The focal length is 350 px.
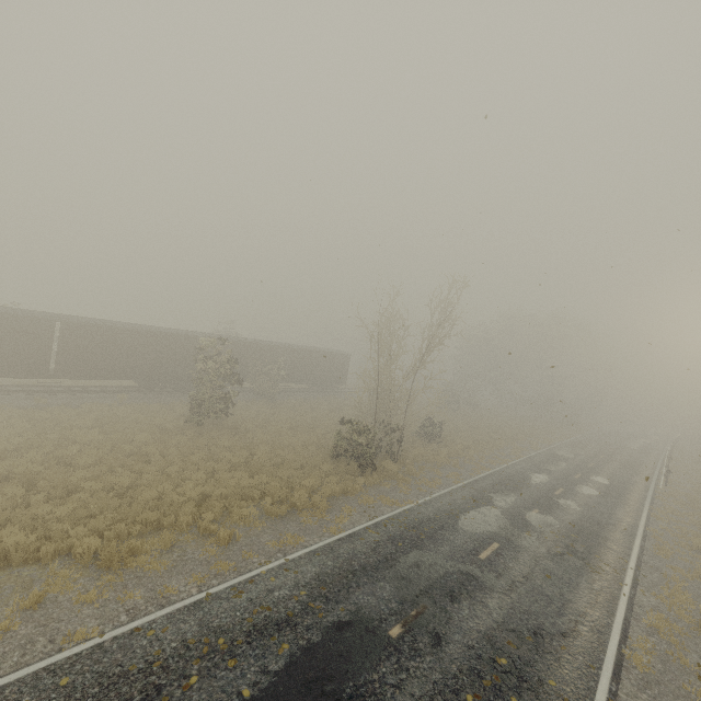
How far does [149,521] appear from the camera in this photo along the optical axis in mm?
10805

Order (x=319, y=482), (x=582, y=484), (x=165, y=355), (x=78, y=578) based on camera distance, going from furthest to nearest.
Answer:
(x=165, y=355), (x=582, y=484), (x=319, y=482), (x=78, y=578)

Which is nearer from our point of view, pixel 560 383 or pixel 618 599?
pixel 618 599

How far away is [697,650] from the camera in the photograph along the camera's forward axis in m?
9.43

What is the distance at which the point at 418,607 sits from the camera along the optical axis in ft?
29.3

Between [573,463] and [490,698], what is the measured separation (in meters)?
24.2

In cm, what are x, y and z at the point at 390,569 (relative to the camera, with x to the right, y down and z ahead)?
(118, 645, 1035)

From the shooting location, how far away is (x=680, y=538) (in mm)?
16578

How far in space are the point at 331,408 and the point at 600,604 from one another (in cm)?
2336

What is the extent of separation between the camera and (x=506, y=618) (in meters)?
9.09

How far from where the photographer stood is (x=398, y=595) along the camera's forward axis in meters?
9.27

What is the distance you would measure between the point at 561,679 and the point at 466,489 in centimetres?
1050

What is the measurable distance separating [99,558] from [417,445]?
19.8m

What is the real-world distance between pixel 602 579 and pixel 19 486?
19.2m

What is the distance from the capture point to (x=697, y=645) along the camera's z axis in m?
9.59

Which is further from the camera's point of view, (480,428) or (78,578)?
(480,428)

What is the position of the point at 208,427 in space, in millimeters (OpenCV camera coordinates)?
(-8770, 4775, 21672)

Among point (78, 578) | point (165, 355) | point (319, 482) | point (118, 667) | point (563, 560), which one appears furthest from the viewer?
point (165, 355)

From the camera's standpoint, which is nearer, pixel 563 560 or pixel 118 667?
pixel 118 667

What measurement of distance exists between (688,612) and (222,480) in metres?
16.2

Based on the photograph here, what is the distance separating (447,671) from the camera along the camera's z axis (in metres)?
7.26

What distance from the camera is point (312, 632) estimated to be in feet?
25.2
